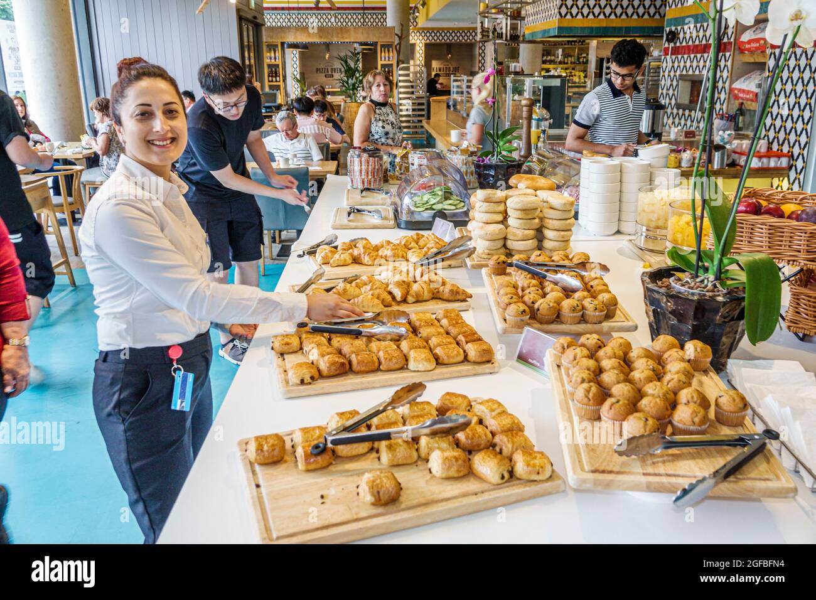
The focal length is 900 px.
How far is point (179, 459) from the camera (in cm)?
177.7
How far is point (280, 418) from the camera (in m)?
1.59
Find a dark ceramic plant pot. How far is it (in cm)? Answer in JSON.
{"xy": [694, 315], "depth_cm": 165.1}
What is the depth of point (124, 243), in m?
1.60
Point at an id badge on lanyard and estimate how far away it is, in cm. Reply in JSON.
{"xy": [180, 382], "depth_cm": 173.0}
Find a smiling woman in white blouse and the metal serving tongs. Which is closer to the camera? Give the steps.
Smiling woman in white blouse: at (162, 300), depth ≈ 168.2 cm
Metal serving tongs: at (699, 442), depth ≈ 136.7 cm
Comparison: 136.7 < 168.2
Answer: metal serving tongs
